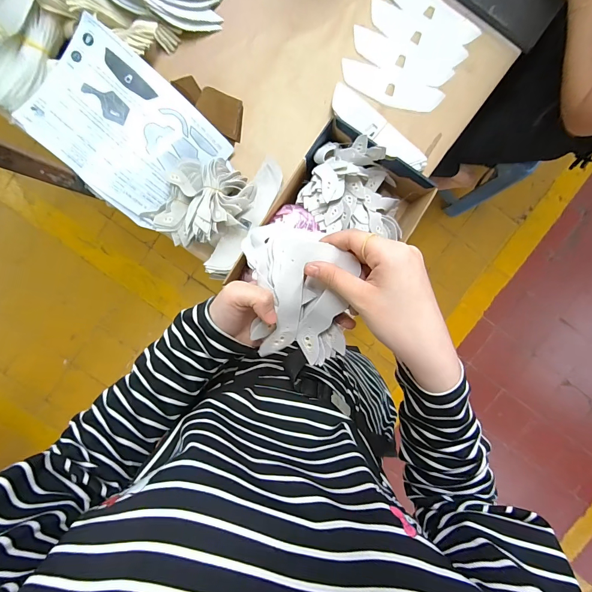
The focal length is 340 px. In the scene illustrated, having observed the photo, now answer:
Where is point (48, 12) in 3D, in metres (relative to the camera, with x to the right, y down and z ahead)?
(-0.387, -0.443, 0.530)

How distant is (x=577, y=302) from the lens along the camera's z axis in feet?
4.723

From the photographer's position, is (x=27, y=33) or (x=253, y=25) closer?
(x=27, y=33)

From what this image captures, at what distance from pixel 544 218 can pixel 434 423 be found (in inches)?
58.58

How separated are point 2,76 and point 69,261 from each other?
922 mm

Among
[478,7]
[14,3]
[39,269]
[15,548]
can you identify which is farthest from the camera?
[39,269]

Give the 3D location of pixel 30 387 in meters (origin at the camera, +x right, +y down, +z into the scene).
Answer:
(-1.051, 0.361, 1.350)

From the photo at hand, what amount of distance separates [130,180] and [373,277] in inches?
20.01

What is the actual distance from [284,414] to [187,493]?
13.6 cm

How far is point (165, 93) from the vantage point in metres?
0.560

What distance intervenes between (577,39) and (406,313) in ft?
2.327

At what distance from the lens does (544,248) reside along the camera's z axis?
1.403 meters

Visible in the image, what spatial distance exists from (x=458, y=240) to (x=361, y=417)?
3.915 feet

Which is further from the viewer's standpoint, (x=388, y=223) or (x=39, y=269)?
(x=39, y=269)

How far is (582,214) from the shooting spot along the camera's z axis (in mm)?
1373

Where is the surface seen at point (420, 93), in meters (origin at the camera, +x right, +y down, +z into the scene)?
(0.235, -0.381, 0.628)

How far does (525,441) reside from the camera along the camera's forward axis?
1486 mm

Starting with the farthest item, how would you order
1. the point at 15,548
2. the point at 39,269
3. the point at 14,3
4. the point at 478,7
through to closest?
the point at 39,269, the point at 478,7, the point at 14,3, the point at 15,548

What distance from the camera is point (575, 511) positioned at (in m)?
1.529

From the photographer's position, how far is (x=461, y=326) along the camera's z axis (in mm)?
1433

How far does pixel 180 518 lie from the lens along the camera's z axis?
0.206m

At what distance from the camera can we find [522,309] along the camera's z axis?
143.2 centimetres
